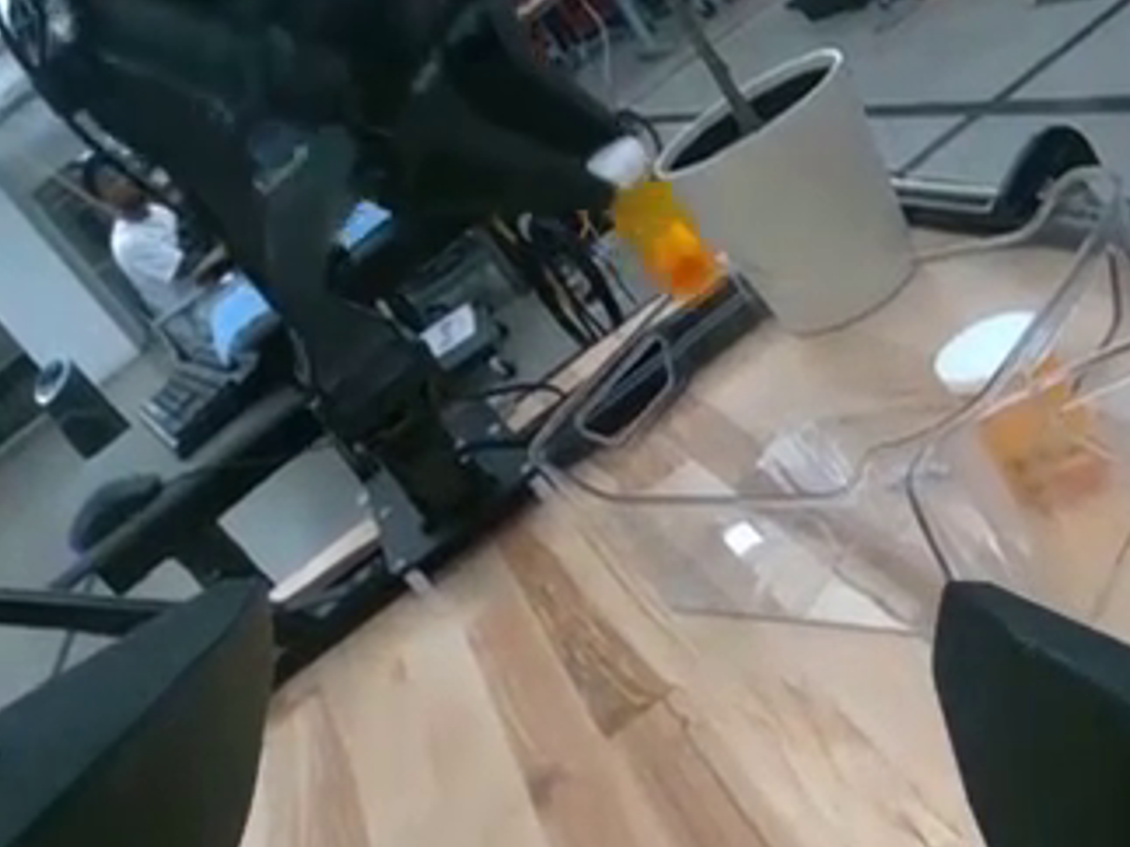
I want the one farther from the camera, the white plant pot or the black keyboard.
The black keyboard
